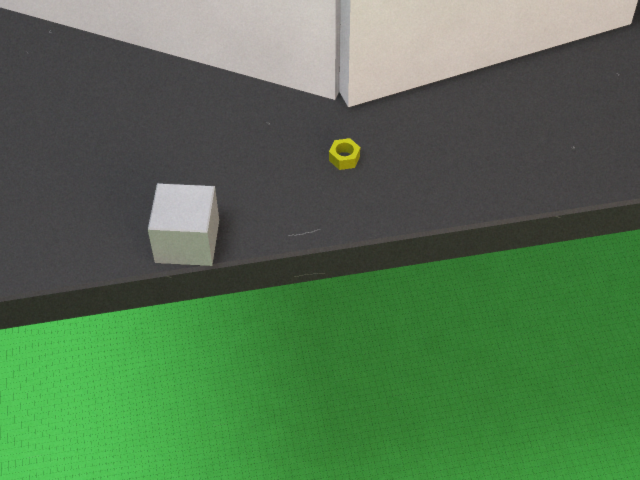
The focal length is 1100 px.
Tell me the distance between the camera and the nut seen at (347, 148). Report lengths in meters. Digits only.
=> 0.647
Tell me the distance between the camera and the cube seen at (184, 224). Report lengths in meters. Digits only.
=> 0.579
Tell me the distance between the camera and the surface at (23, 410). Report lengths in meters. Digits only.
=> 1.596
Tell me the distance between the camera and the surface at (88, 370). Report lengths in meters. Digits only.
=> 1.635
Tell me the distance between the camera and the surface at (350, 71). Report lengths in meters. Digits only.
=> 0.645
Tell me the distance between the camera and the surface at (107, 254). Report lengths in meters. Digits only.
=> 0.607
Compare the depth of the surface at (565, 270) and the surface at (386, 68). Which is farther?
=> surface at (565, 270)
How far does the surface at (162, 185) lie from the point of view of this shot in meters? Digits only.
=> 0.595
